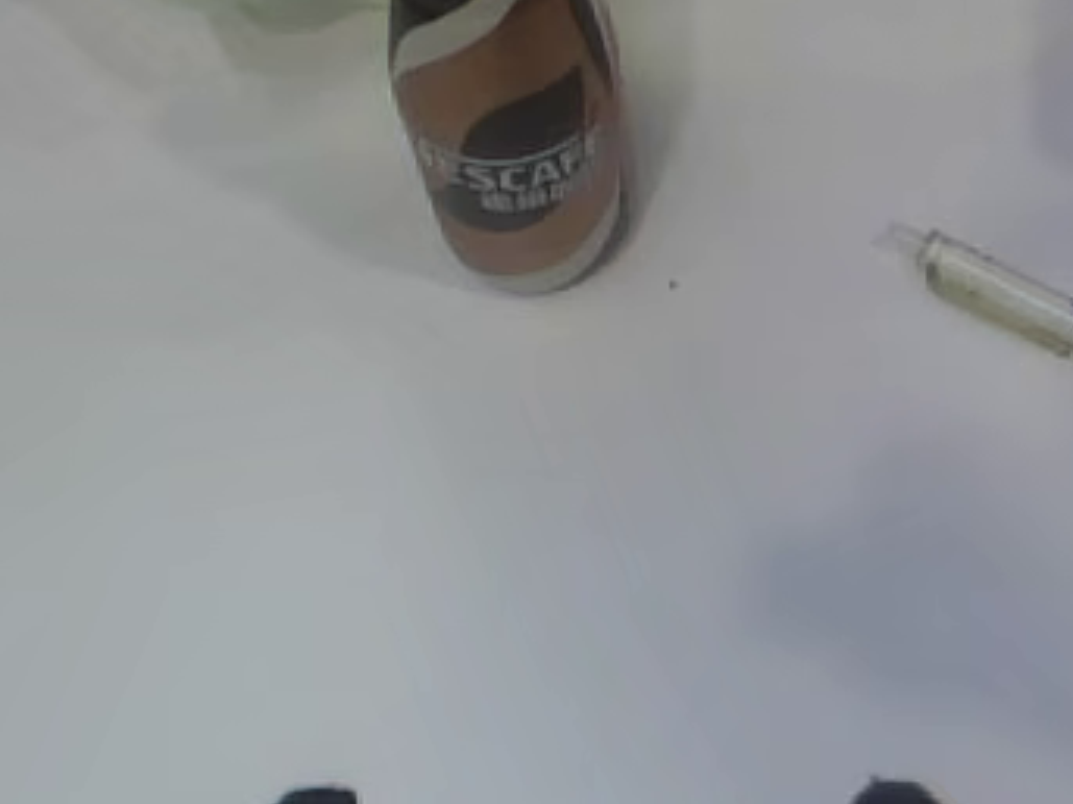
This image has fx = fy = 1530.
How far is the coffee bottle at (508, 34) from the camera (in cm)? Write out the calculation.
Real span ≈ 5.4 cm
Edge pixels: (389, 49), (609, 23)
Span in pixels = sqrt((609 - 389)^2 + (49 - 23)^2) = 222 px
Distance = focal length * real span / span in pixels = 1530 * 5.4 / 222 = 37.2 cm
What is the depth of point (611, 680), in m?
0.394
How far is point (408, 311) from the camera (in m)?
0.445
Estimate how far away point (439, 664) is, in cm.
40.2
